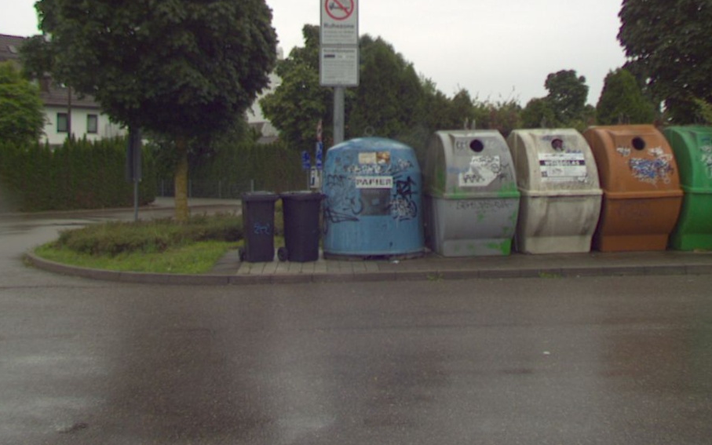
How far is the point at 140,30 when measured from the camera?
12352 millimetres

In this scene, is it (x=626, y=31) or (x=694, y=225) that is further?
(x=626, y=31)

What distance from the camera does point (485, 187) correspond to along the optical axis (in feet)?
33.3

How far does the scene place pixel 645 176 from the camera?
10.3m

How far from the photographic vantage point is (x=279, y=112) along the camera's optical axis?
88.0 ft

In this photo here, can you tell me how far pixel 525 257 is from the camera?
35.3 feet

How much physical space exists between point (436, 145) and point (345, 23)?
91.0 inches

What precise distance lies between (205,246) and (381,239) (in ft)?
10.8

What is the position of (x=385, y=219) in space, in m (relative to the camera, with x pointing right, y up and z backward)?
(0.40, 0.05, -10.34)

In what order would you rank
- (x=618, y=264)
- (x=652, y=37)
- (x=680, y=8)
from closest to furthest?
(x=618, y=264), (x=652, y=37), (x=680, y=8)

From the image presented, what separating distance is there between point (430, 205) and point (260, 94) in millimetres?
4748

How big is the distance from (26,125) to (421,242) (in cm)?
2982

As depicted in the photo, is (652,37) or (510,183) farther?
(652,37)

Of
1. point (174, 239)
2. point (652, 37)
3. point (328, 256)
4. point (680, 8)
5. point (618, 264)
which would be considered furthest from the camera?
point (680, 8)

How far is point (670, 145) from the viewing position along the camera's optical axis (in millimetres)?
10487

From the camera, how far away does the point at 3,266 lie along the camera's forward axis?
1205 centimetres

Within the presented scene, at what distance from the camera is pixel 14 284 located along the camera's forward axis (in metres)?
10.1

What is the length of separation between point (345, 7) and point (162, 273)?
4.88 m

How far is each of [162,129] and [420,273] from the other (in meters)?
6.25

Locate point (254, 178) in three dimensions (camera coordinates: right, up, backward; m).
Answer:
(-5.23, 2.23, -40.27)

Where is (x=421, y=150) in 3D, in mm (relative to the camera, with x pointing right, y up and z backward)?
(1029, 1096, -12144)

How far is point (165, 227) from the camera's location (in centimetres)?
1409

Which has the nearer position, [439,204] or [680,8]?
[439,204]
